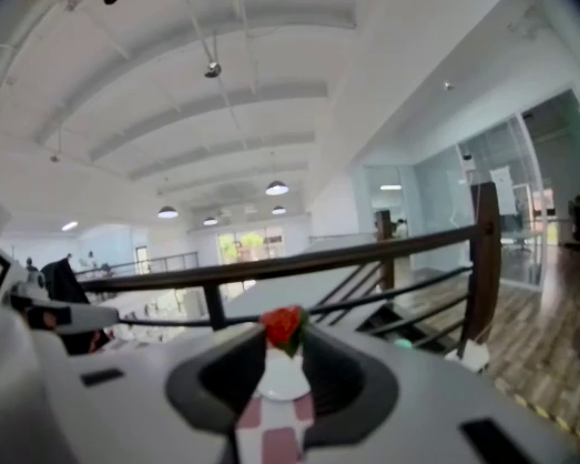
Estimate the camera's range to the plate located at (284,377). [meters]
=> 0.34
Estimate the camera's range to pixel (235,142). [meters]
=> 4.10
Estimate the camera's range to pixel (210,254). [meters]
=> 6.20
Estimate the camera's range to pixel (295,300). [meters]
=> 2.15
